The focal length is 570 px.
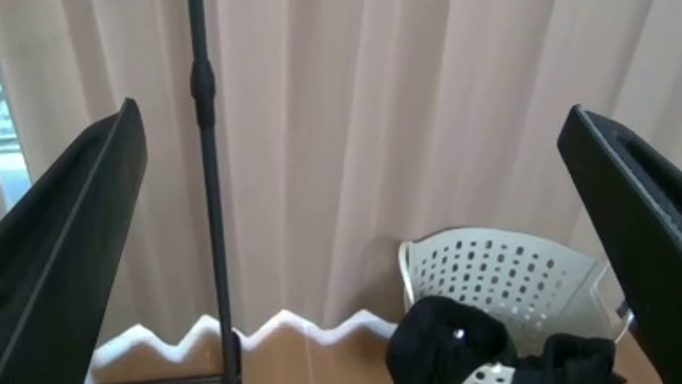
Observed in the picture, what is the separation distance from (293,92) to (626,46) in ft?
2.018

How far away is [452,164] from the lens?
46.42 inches

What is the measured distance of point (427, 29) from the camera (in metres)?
0.970

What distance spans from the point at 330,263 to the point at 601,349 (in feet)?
1.827

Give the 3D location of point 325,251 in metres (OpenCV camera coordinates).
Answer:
(-0.036, 0.130, 1.284)

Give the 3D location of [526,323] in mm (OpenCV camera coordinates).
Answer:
(442, 313, 1417)

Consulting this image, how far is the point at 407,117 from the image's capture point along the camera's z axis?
1.097 m

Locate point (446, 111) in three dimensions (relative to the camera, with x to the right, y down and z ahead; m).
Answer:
(0.197, -0.151, 1.079)

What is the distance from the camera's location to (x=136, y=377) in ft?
4.353

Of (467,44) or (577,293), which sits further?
(577,293)

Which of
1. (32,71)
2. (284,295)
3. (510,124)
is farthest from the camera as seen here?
(284,295)

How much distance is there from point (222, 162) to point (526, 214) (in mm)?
689

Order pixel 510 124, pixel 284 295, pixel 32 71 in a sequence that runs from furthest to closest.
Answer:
pixel 284 295
pixel 510 124
pixel 32 71

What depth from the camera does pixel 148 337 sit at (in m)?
1.411

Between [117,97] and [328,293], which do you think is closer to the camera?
[117,97]

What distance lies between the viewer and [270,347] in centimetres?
142.1

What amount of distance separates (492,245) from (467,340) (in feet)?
1.143

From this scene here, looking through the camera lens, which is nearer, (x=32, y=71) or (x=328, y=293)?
(x=32, y=71)

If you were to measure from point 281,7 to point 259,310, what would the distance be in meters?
0.751

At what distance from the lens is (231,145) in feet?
3.410

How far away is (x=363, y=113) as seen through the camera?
41.75 inches

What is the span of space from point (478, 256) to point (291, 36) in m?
0.696

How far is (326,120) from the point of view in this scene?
42.30 inches
